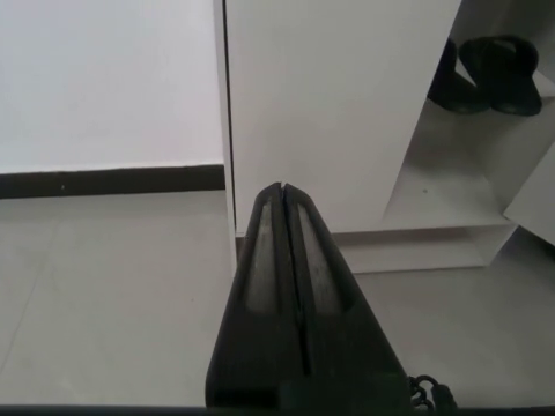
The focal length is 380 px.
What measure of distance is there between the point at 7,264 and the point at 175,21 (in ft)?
1.622

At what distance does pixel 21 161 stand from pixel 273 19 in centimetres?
57.1

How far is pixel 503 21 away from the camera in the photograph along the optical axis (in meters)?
0.583

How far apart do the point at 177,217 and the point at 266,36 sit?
1.404ft

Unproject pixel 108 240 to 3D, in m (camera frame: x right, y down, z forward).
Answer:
(-0.308, 0.059, 0.649)

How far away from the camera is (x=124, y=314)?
1.841 ft

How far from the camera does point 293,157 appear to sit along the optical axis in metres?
0.448

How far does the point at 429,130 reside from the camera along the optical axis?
712mm

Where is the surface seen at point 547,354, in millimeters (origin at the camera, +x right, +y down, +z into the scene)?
(404, 220, 577)

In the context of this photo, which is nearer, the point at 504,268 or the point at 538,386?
the point at 538,386

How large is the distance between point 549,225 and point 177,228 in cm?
58.4

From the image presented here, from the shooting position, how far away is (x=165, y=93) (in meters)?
0.609

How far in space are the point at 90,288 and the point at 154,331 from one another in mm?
137

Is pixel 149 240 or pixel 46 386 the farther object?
pixel 149 240

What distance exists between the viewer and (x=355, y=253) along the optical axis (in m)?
0.647

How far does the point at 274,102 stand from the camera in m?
0.394

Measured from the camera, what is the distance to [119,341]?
53.2cm

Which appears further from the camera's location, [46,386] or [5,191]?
[5,191]

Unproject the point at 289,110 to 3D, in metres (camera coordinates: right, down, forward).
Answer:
(0.012, -0.105, 0.404)

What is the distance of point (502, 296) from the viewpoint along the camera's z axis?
0.639m

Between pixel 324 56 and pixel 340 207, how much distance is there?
0.215 metres
